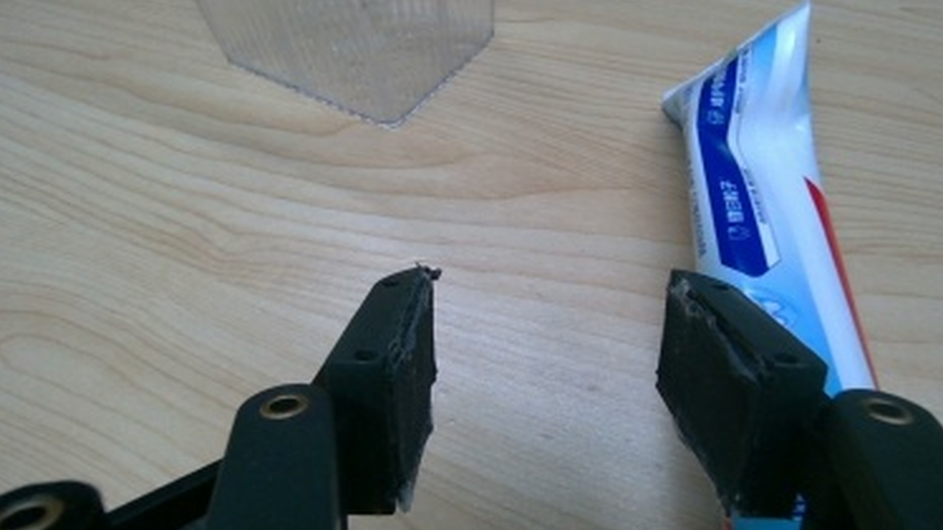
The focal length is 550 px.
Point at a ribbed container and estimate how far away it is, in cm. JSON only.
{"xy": [364, 46], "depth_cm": 18.9}
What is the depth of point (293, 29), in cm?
20.2
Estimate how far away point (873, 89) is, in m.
0.225
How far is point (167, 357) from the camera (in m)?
0.166
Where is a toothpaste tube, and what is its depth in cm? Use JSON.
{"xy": [765, 246], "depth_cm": 13.8}
